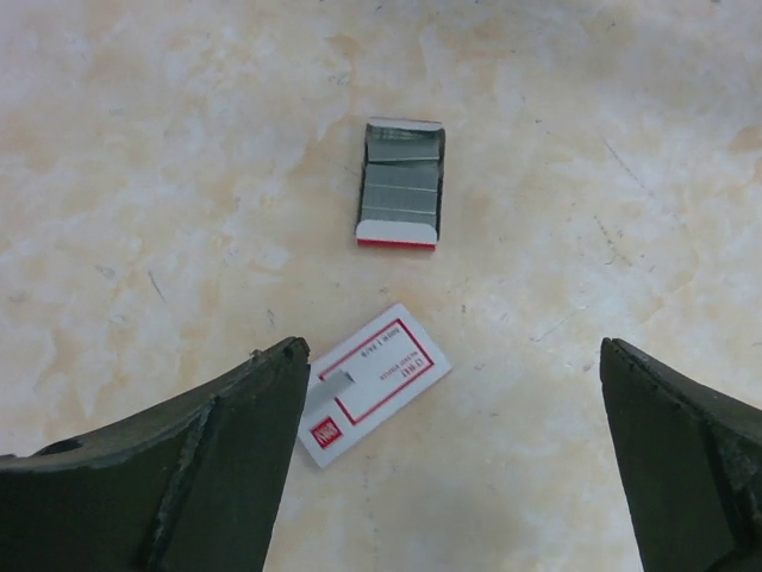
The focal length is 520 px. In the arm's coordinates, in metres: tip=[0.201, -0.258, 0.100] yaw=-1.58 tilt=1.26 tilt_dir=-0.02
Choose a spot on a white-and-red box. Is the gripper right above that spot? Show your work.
White-and-red box: at (386, 364)
Going straight down, the gripper lands at: (449, 404)
Error right in the image ≈ -0.029 m
Error up in the image ≈ 0.017 m
Image right, in the arm's axes = (cos(yaw), sin(yaw)) = (cos(-1.58), sin(-1.58)) = (-0.009, -1.000)
Image up, in the arm's axes = (-sin(yaw), cos(yaw)) = (1.000, -0.009)
Move = error right × image right + error up × image up = -0.029 × (-0.009, -1.000) + 0.017 × (1.000, -0.009) = (0.017, 0.029) m
Goal = tip + move = (0.201, -0.258) + (0.017, 0.029) = (0.218, -0.229) m
Distance to move = √(0.017² + 0.029²) = 0.034 m
Lined up (within 0.02 m)? 0.034 ≥ 0.02, so no
